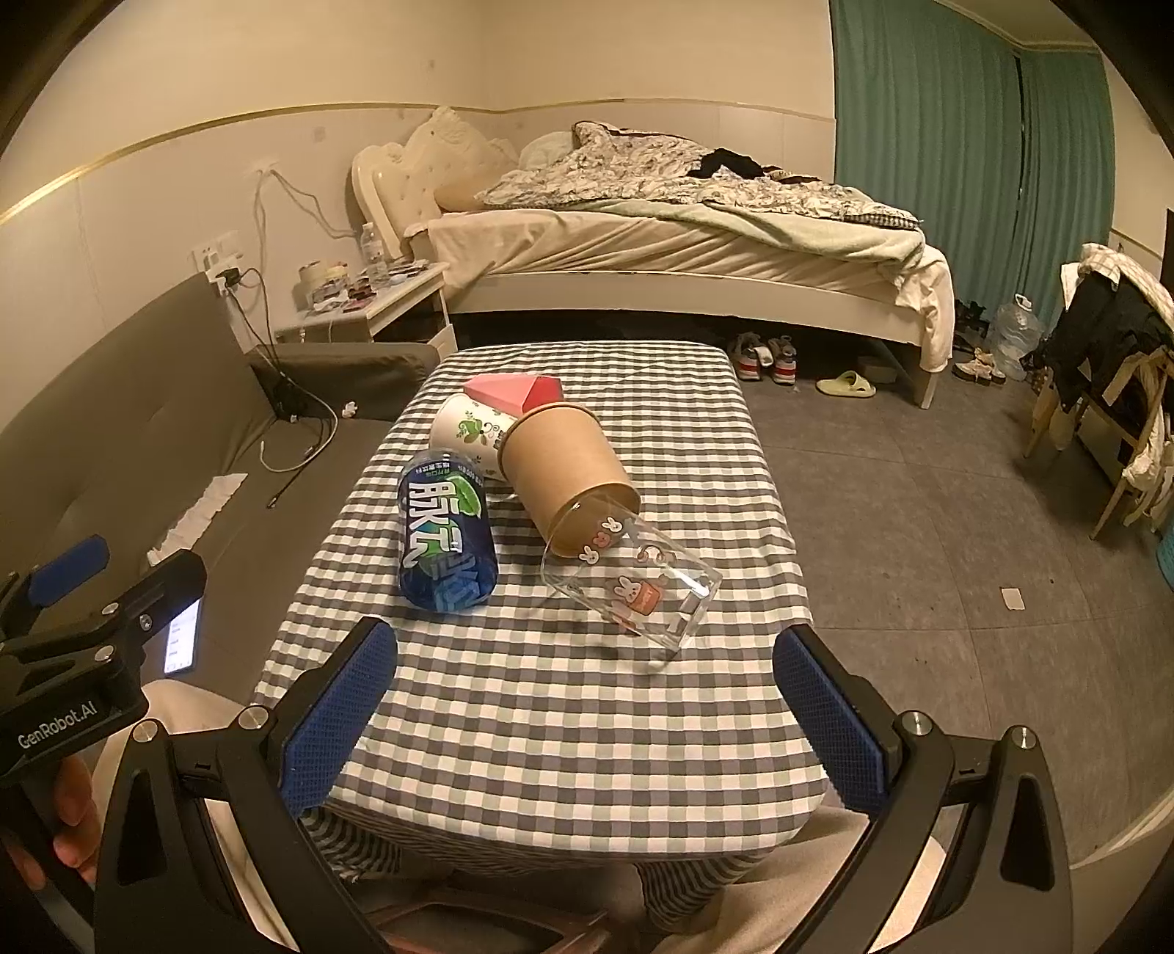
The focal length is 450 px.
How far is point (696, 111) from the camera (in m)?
1.876
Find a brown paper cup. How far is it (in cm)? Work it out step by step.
Location: (560, 459)
Endpoints: (522, 501), (610, 446)
Size in the image = √((610 - 522)² + (501 - 446)²) = 104 px
Real size ≈ 7.4 cm
Depth = focal length · real size / size in the image = 450 · 7.4 / 104 = 32.0 cm
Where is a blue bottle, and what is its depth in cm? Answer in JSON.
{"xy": [450, 558], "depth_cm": 26.4}
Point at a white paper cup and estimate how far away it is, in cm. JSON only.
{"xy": [467, 425], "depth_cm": 36.5}
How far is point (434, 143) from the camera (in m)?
1.471
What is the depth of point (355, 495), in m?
0.395
